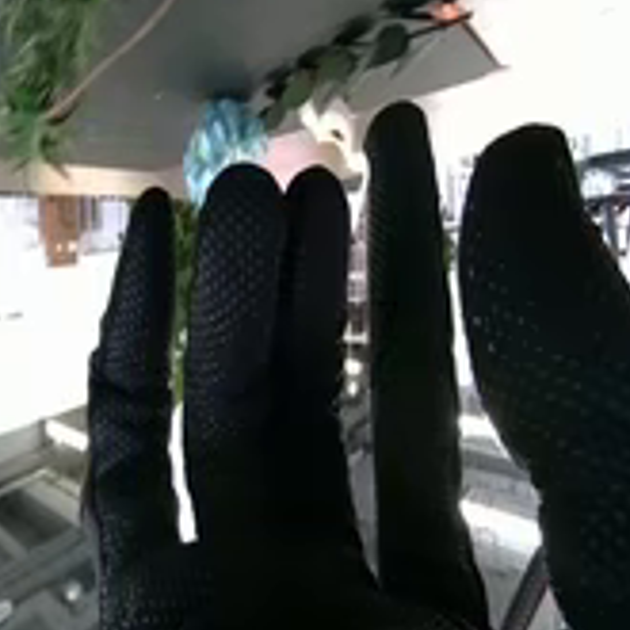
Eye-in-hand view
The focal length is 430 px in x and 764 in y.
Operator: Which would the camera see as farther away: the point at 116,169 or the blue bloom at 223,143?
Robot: point at 116,169
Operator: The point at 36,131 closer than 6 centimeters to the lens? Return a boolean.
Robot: False
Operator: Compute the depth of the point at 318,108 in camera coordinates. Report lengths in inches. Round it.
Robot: 7
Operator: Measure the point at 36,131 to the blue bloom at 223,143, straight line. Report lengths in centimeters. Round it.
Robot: 9
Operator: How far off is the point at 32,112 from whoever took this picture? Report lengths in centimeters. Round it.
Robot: 11
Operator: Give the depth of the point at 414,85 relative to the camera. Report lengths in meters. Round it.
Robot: 0.22
